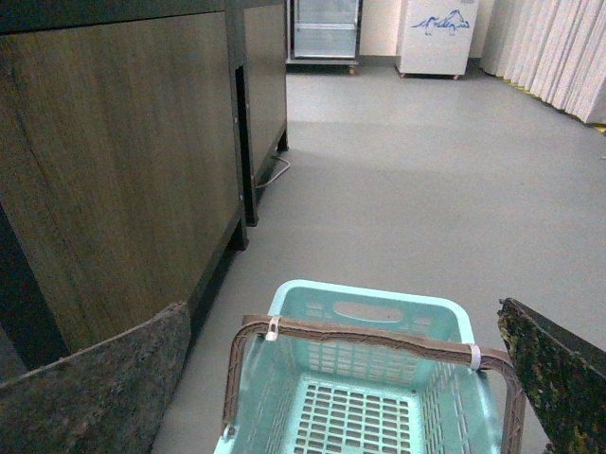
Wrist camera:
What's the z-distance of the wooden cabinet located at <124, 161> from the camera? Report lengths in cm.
45.3

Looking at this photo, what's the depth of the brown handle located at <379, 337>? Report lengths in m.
0.366

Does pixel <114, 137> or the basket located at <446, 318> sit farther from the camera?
basket located at <446, 318>

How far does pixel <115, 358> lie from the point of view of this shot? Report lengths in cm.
7.1

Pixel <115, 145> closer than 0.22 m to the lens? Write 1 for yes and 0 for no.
0

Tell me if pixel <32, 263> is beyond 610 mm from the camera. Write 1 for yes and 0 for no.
0

